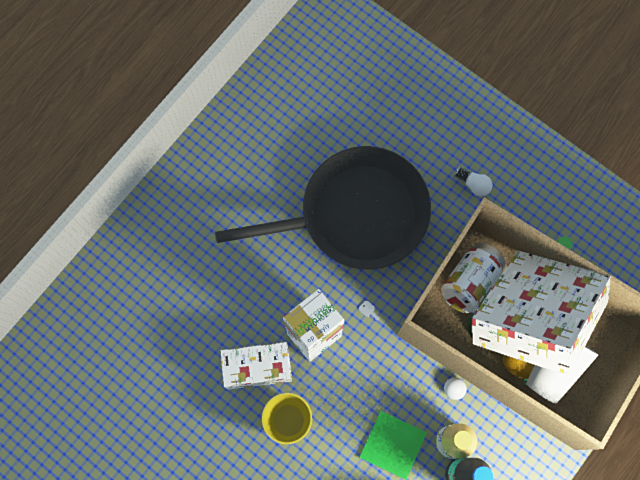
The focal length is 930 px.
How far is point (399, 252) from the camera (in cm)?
175.0
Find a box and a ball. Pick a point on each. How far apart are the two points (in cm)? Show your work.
Box: pixel (256, 365), depth ≈ 164.7 cm
Ball: pixel (455, 388), depth ≈ 167.2 cm
Difference across the image ≈ 35.7 cm
Depth difference = 167.2 - 164.7 = 2.5 cm
Straight-line distance = √(difference across the image² + depth difference²) = √(35.7² + 2.5²) = 35.8 cm
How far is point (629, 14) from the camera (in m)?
2.717
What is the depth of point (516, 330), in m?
1.509
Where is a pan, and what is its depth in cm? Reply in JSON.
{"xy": [358, 209], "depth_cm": 178.6}
